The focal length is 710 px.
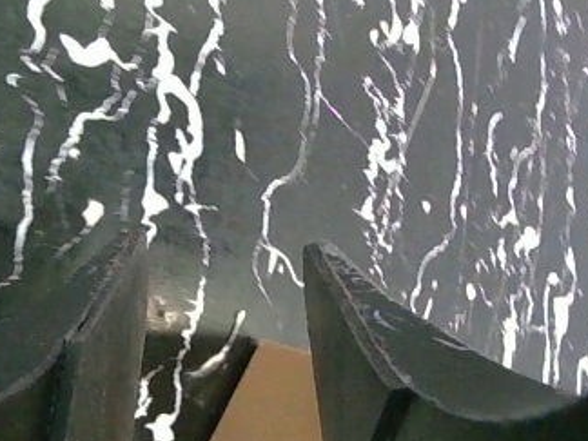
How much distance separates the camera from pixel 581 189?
1.309ft

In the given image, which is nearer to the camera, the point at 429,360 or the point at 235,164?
the point at 429,360

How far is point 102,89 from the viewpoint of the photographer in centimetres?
20.7

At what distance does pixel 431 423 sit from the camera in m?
0.07

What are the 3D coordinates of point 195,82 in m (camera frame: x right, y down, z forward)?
(-0.033, -0.046, 0.229)

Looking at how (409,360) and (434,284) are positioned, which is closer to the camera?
(409,360)

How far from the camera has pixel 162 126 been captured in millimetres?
221

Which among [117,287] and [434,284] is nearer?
[117,287]

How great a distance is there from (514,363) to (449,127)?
0.12 m

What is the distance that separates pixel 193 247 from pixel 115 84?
58mm

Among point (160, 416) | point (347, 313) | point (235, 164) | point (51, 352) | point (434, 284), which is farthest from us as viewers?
point (434, 284)

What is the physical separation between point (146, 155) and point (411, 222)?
0.13 metres

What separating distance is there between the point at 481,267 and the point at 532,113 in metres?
0.09

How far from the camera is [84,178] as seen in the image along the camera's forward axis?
20.3cm

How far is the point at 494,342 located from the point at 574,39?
0.594ft

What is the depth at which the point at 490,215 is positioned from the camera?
34.1 centimetres

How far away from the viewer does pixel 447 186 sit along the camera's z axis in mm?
319

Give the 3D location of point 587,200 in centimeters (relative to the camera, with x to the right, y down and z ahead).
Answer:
(16.1, -1.2, 40.3)

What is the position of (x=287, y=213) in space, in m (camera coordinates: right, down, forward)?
(-0.003, -0.003, 0.256)

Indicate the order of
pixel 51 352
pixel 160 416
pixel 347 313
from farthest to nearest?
pixel 160 416, pixel 347 313, pixel 51 352

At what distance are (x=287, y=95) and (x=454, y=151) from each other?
0.330 ft

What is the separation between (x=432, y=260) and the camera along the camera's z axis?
0.31 meters

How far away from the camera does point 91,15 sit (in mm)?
204
